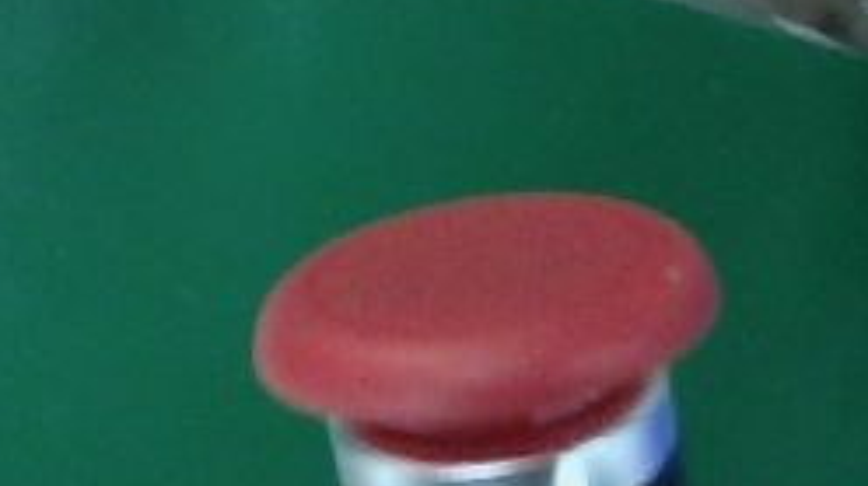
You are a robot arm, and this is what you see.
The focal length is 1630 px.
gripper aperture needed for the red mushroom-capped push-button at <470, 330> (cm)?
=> 4.3 cm
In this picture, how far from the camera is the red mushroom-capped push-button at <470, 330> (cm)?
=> 14.3 cm
